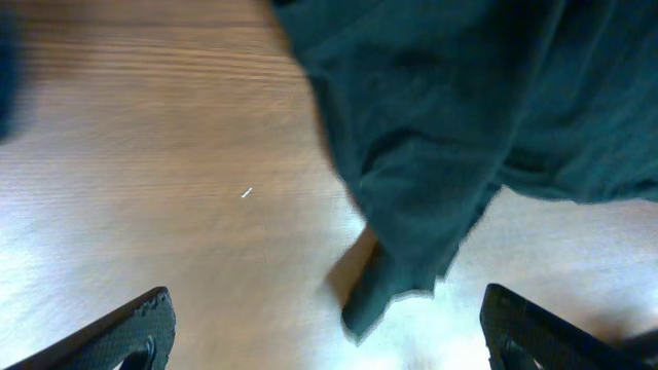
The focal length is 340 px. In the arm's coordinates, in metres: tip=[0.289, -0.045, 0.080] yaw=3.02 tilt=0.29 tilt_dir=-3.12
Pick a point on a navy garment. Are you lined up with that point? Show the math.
Navy garment: at (485, 94)
Spot straight below the gripper: (278, 181)
Error right in the picture ≈ 0.120 m
Error up in the picture ≈ 0.041 m
Picture right, in the arm's axes = (cos(yaw), sin(yaw)) = (cos(3.02), sin(3.02)) = (-0.993, 0.121)
Picture up, in the arm's axes = (-sin(yaw), cos(yaw)) = (-0.121, -0.993)
Move = error right × picture right + error up × picture up = 0.120 × (-0.993, 0.121) + 0.041 × (-0.121, -0.993) = (-0.124, -0.026) m
Goal = tip + move = (0.289, -0.045) + (-0.124, -0.026) = (0.165, -0.071) m
Distance to move = √((-0.124)² + (-0.026)²) = 0.127 m
Lined up (within 0.02 m)? 0.127 ≥ 0.02, so no
